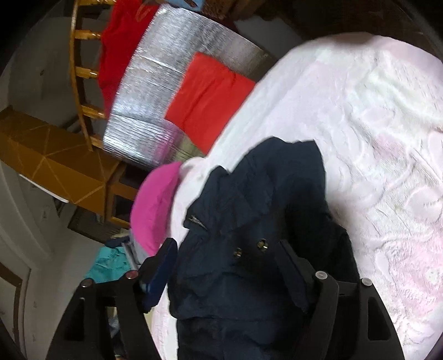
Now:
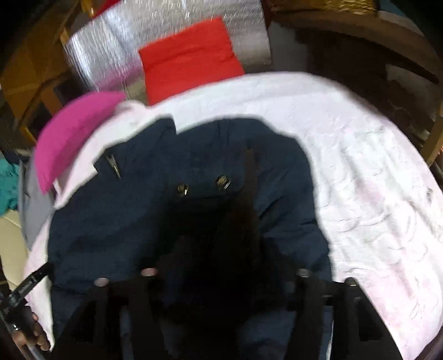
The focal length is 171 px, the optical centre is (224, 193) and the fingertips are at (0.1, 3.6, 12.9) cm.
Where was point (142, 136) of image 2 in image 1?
[206, 190]
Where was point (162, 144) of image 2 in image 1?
[221, 192]
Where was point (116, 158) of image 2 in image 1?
[196, 216]
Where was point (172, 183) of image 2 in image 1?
[238, 224]
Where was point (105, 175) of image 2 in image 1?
[195, 229]
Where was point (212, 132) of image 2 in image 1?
[245, 169]
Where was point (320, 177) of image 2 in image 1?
[338, 159]
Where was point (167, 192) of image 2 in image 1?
[238, 233]
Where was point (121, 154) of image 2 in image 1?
[198, 211]
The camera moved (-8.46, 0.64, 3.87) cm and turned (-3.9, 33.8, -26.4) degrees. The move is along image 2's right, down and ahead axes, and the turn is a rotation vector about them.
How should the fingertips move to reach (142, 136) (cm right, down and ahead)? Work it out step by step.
Same point in image 1: (206, 190)
Lens distortion: too large to triangulate
Depth ≈ 25.4 cm
Right of the camera ≈ -13.9 cm
Down from the camera ≈ -9.8 cm
Offset = (right, down, depth) - fingertips = (-13.9, -9.8, 25.4) - (0.1, 3.6, 12.9) = (-14.0, -13.4, 12.5) cm
Between the fingers? no
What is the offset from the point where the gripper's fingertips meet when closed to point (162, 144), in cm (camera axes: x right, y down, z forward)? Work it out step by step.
Same point in image 1: (221, 192)
Lens distortion: too large to triangulate
Depth ≈ 24.2 cm
Right of the camera ≈ -9.4 cm
Down from the camera ≈ -7.6 cm
Offset = (right, down, depth) - fingertips = (-9.4, -7.6, 24.2) - (0.1, 3.6, 12.9) = (-9.5, -11.2, 11.3) cm
Between the fingers? no
